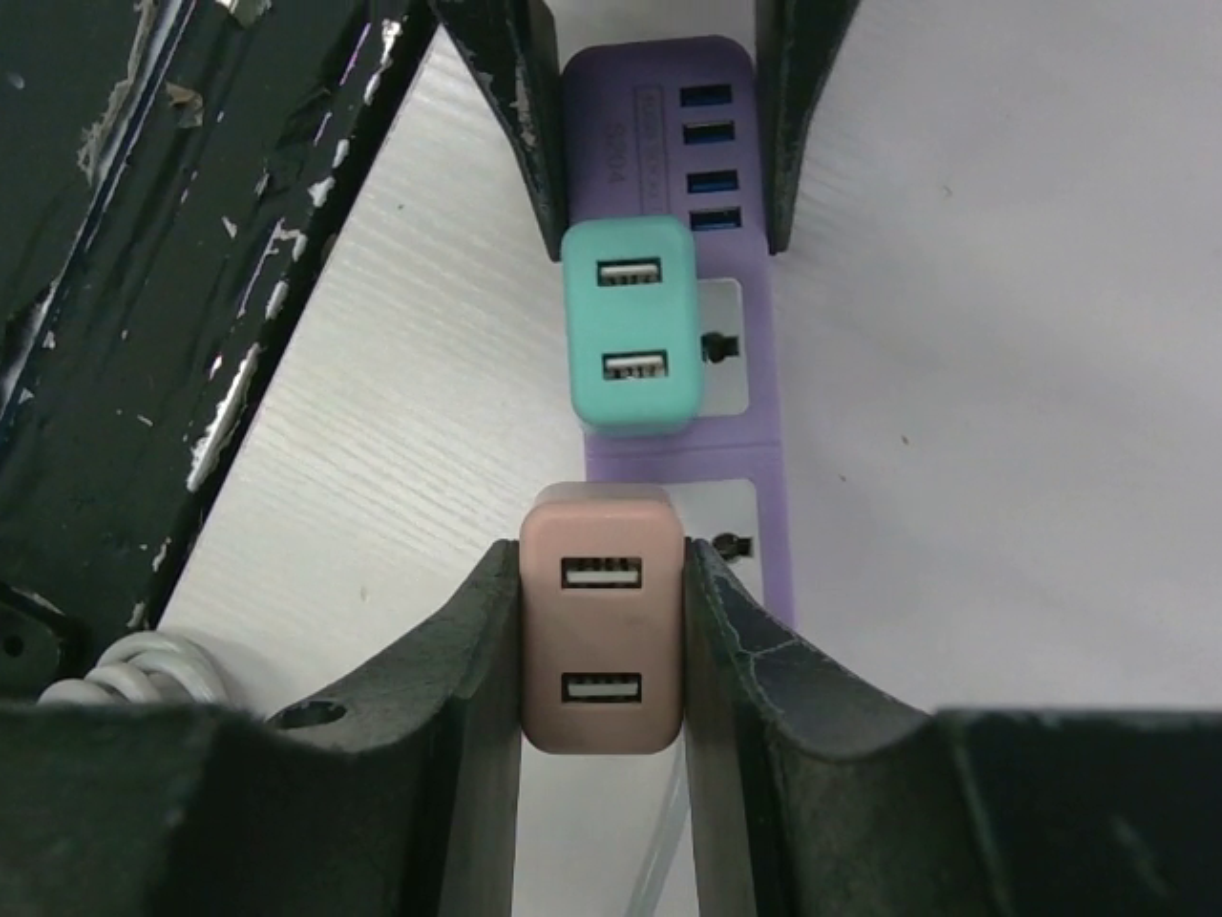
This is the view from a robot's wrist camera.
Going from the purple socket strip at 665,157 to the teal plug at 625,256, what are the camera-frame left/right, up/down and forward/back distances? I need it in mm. 11 millimeters to the left; 36 millimeters down; 46 millimeters back.
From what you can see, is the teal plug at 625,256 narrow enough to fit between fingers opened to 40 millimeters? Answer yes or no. Yes.
